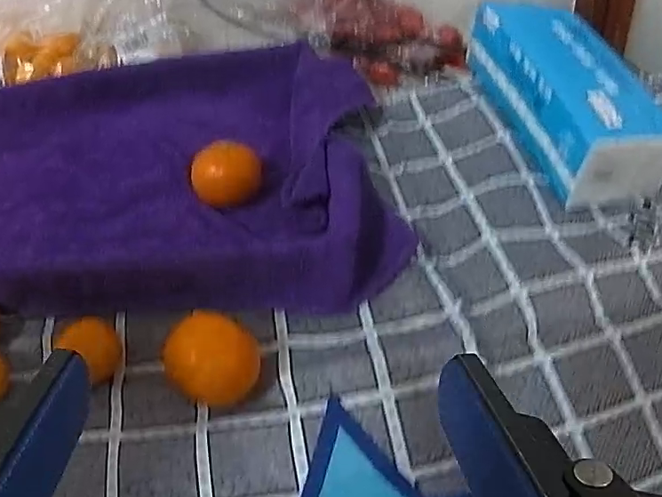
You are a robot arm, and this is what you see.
Would lifting the large orange located at [211, 356] straight up in the picture leave it on the left side of the image?
Yes

Claim one: the towel located at [112, 189] is longer than the large orange located at [211, 356]. Claim two: the towel located at [112, 189] is shorter than the large orange located at [211, 356]. Which one can be accepted, claim one or claim two?
Claim one

Is it a mistake to try to cover the towel located at [112, 189] with a cloth cut exactly to the outline of the large orange located at [211, 356]?
Yes

Which side of the frame, right or left, would you cut away to lose the large orange located at [211, 356] while keeping the blue tissue pack?
Left

To push the blue tissue pack off the farther of the photo's left and right edges, which side of it do I poke, left or right?
Right

If a spotlight crossed the photo starting at the left edge, would it light the towel located at [112, 189] before or after lighting the centre?
Before

